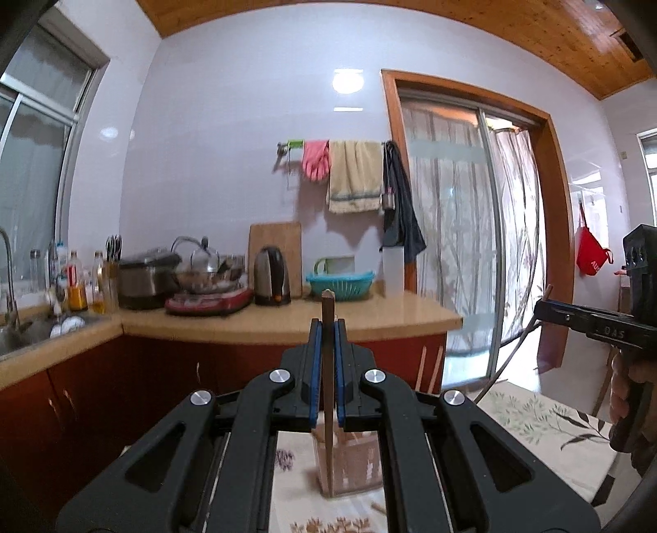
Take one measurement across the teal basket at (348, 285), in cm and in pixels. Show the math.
Real size ≈ 23.2 cm
Opposite edges: (311, 288), (370, 285)
Apparent size = √((370 - 311)² + (288 - 285)²) = 59 px
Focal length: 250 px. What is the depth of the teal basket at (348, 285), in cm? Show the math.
Depth = focal length × real size / apparent size = 250 × 23.2 / 59 = 98.3 cm
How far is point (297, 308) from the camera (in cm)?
89.8
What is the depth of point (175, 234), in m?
1.185
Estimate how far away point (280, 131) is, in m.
1.180
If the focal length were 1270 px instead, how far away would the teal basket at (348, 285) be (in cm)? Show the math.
Depth = focal length × real size / apparent size = 1270 × 23.2 / 59 = 499.4 cm
